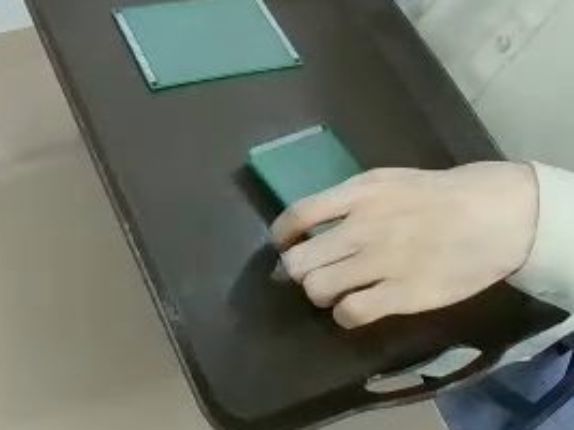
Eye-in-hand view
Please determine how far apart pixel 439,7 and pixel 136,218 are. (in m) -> 0.358 m.
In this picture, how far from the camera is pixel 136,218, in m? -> 0.446 m.
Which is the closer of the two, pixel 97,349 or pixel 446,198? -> Pixel 446,198.
